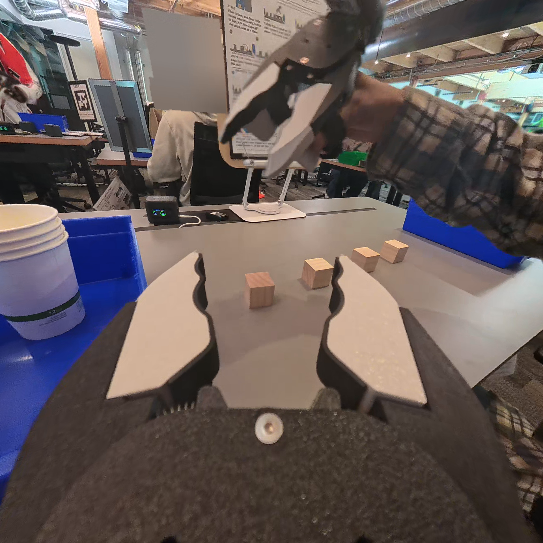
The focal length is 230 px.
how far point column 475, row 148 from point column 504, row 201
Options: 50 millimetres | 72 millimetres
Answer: 72 millimetres
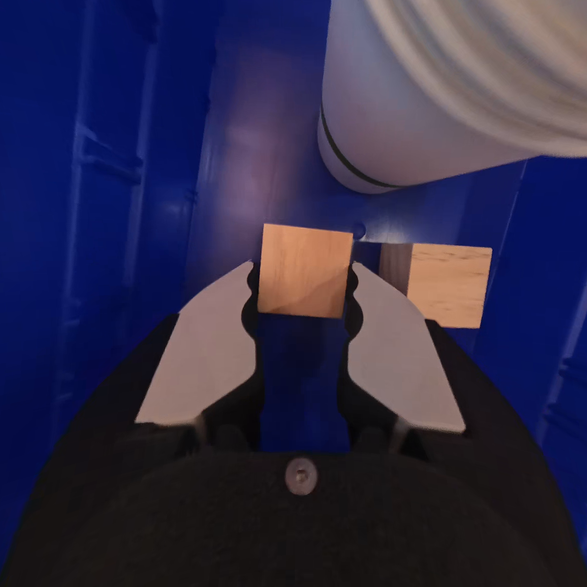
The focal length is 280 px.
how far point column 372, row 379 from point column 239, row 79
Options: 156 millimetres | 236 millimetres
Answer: 156 millimetres
